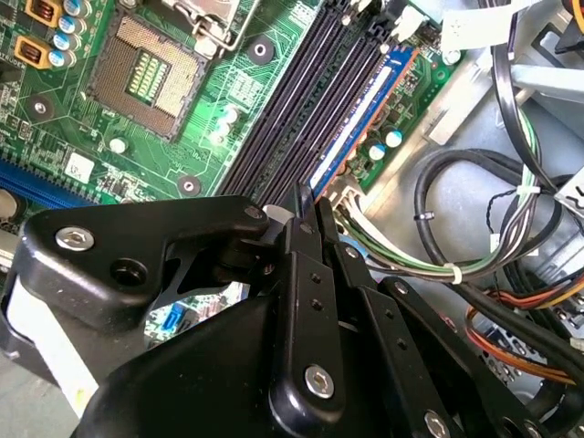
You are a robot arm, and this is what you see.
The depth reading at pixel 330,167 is 16.3 centimetres.
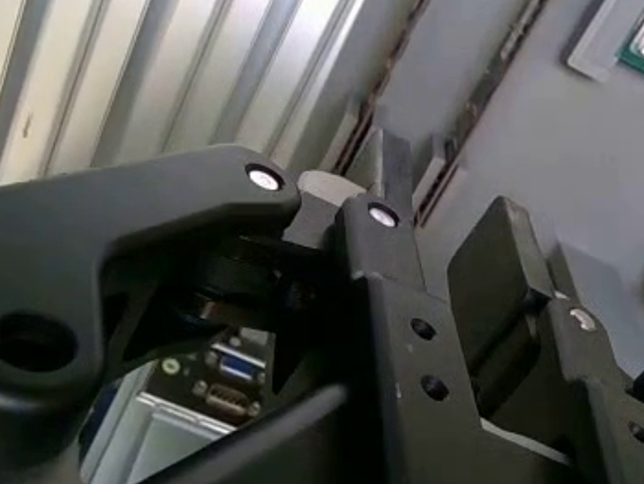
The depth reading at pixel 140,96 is 29.4 centimetres.
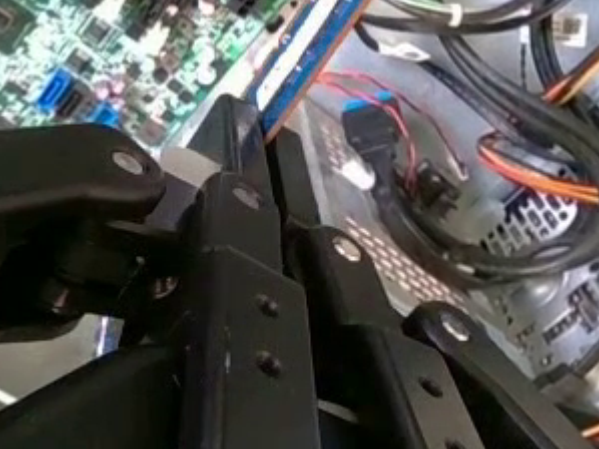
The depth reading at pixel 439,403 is 9.4 centimetres.
